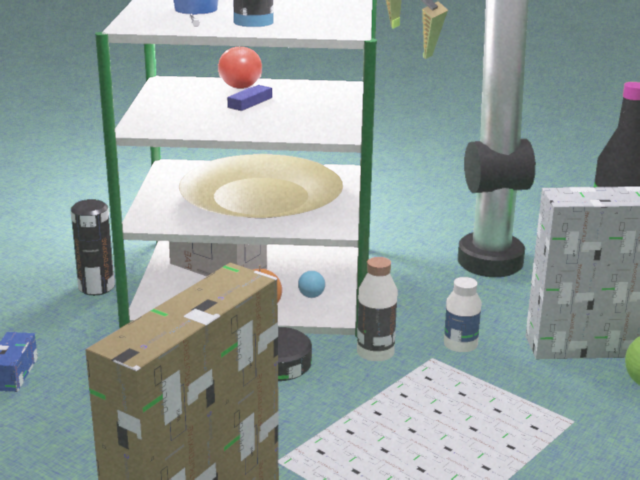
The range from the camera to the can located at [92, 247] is 1.48 metres.
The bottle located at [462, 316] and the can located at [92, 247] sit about 0.53 metres from each other.
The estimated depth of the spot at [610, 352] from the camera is 1.38 metres.
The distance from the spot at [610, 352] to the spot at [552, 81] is 1.26 metres.
